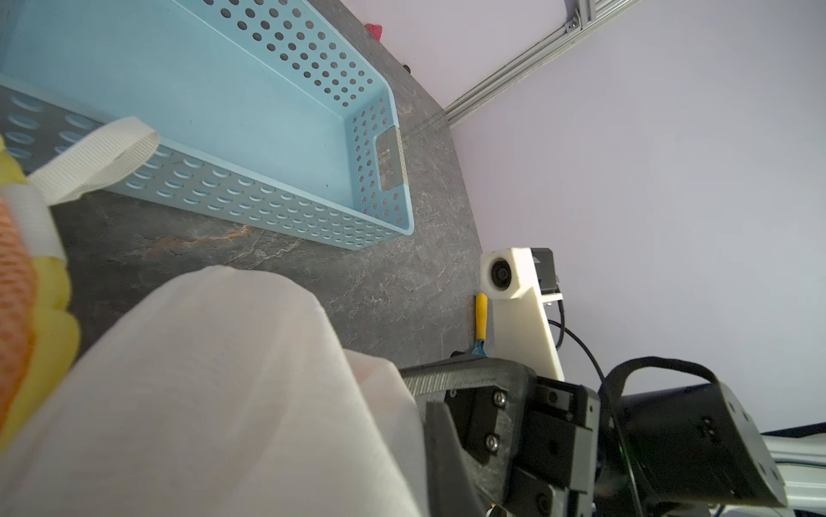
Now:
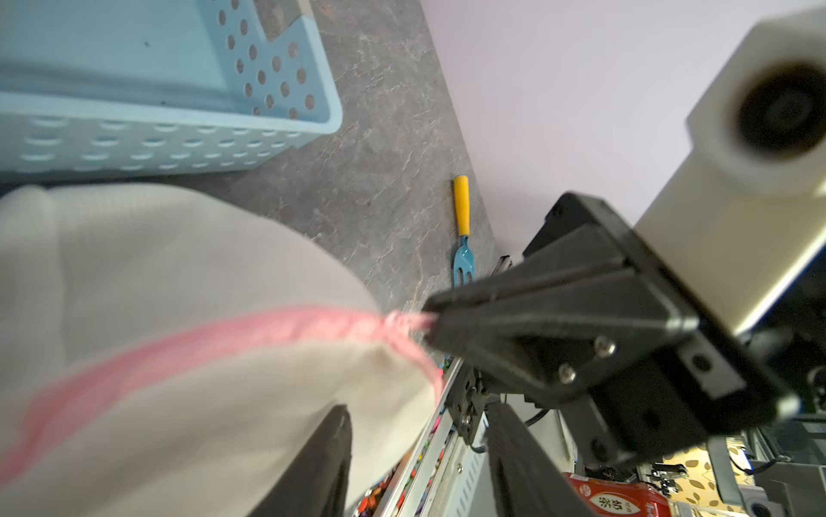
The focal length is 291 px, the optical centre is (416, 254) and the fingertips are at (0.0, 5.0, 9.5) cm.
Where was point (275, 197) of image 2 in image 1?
[361, 269]
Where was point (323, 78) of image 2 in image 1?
[408, 211]
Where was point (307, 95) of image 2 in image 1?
[398, 217]
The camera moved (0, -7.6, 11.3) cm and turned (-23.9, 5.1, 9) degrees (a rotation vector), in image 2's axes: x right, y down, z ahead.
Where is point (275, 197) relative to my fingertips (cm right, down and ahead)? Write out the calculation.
Same point in image 1: (361, 269)
Lens distortion: small
Without the rotation = (361, 269) rotated by (23.9, -5.1, -9) degrees = (322, 154)
Disparity in x = 322 - 275 = 47 px
Pixels from centre = 322 - 416 = -94 px
Depth = (focal length * move right - pixels from centre * move ahead) / disparity = (291 * 0 - (-94) * 11.3) / 47 = (0 - (-1062.2)) / 47 = 1062.2 / 47 = 22.6 cm
Right of the camera ~ -11.0 cm
Down from the camera ~ -4.2 cm
Offset = (right, down, depth) - fingertips = (-11.0, -4.2, 22.6) - (0.0, 5.0, 9.5) = (-11.0, -9.2, 13.1) cm
Would the fingertips close on that exact spot? no
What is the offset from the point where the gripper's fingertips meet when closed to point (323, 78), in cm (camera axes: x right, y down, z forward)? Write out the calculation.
Same point in image 1: (408, 211)
Lens distortion: small
Without the rotation = (408, 211) rotated by (23.9, -5.1, -9) degrees = (359, 74)
Disparity in x = 359 - 323 = 36 px
Pixels from centre = 359 - 416 = -57 px
Depth = (focal length * move right - pixels from centre * move ahead) / disparity = (291 * 0 - (-57) * 11.3) / 36 = (0 - (-644.1)) / 36 = 644.1 / 36 = 17.9 cm
Right of the camera ~ -5.7 cm
Down from the camera ~ -10.2 cm
Offset = (right, down, depth) - fingertips = (-5.7, -10.2, 17.9) - (0.0, 5.0, 9.5) = (-5.7, -15.2, 8.4) cm
Would the fingertips close on that exact spot? no
